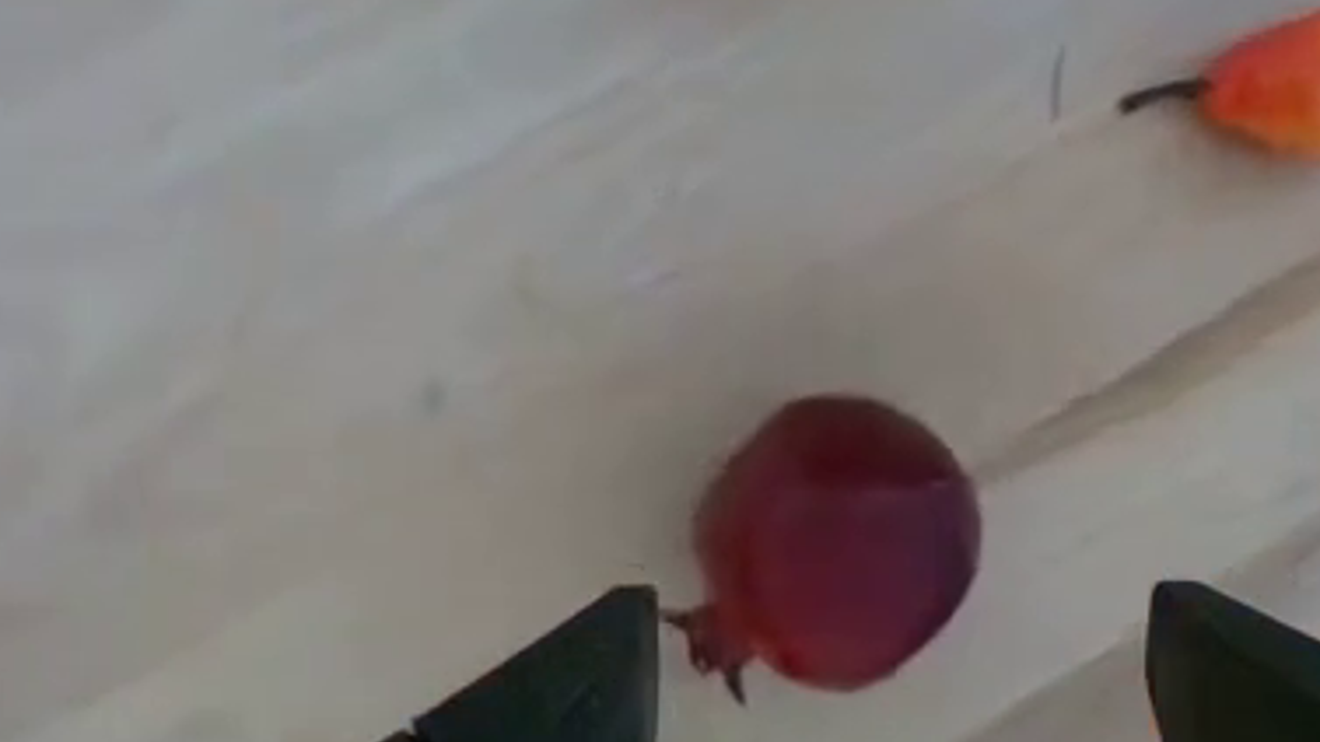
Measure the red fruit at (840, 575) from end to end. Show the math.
True size ≈ 4.4 cm
Edge pixels: (728, 463), (916, 651)
Apparent size = √((916 - 728)² + (651 - 463)²) = 266 px
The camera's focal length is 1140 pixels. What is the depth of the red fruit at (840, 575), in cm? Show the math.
Distance from the camera = focal length × true size / apparent size = 1140 × 4.4 / 266 = 18.9 cm
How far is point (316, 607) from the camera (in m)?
0.199
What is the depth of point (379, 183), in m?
0.195
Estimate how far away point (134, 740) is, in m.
0.195
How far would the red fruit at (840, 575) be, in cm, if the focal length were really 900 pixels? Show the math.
Distance from the camera = focal length × true size / apparent size = 900 × 4.4 / 266 = 14.9 cm
